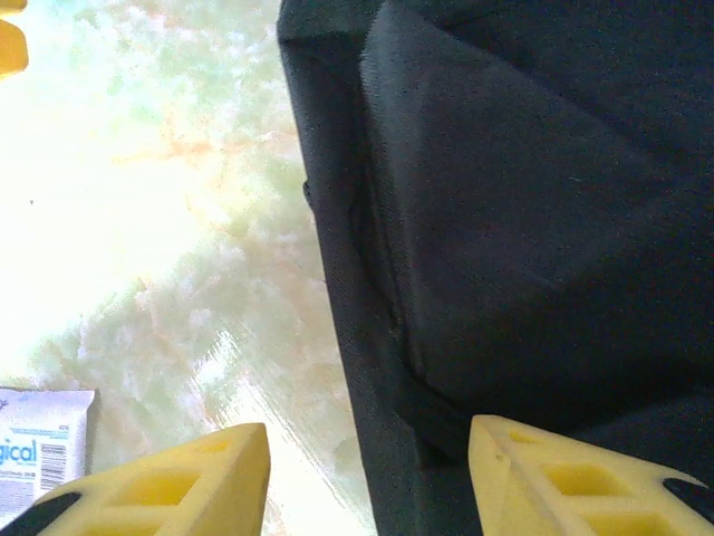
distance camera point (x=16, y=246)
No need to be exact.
292 millimetres

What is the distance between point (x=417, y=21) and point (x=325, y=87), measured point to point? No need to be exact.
45 millimetres

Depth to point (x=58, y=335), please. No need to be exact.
271 millimetres

